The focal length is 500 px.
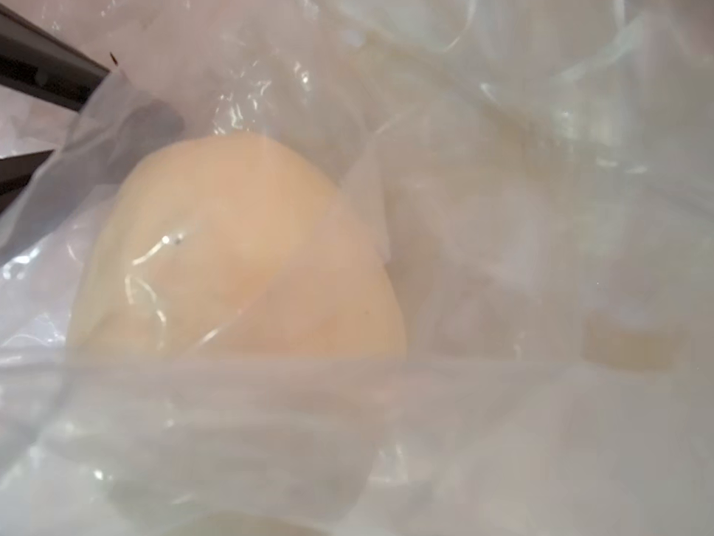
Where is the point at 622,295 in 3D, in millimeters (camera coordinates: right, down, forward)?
(56, 6, 131)

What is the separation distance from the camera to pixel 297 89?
137mm

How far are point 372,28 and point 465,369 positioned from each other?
0.084 meters

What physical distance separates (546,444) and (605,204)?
0.181 feet

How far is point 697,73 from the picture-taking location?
12.4 cm

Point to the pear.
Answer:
(238, 296)

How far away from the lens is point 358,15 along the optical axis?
0.132 m

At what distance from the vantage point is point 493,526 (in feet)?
0.469

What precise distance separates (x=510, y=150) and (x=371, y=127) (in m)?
0.033

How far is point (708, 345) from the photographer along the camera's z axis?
0.425ft

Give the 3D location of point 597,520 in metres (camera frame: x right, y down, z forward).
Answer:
(0.055, 0.058, 0.138)

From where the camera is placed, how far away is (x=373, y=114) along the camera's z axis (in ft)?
0.442

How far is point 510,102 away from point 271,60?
0.060 m

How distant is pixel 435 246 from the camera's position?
137 mm

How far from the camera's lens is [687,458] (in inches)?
5.24
